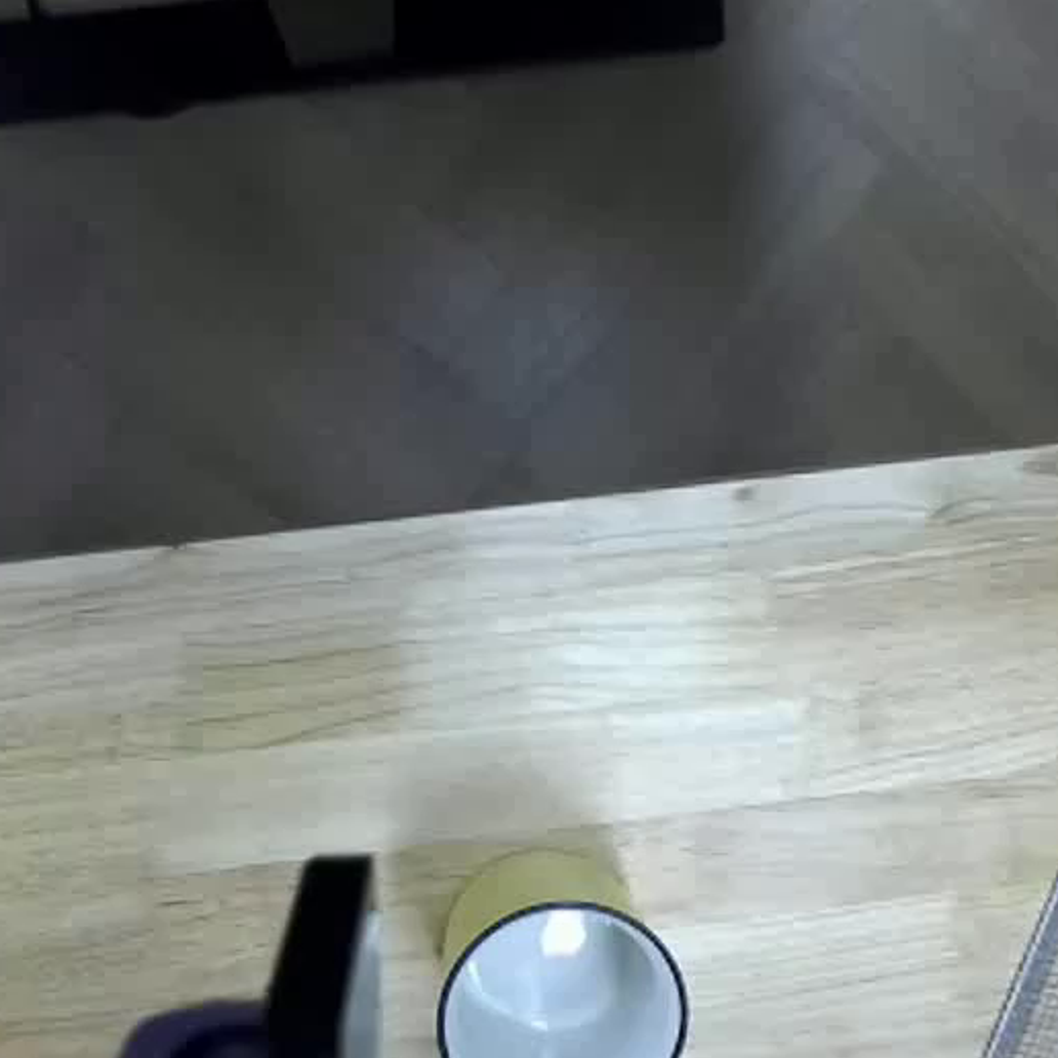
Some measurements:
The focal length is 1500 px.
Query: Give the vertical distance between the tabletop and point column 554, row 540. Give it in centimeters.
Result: 0.0 cm
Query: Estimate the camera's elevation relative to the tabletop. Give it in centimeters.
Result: 61.0 cm
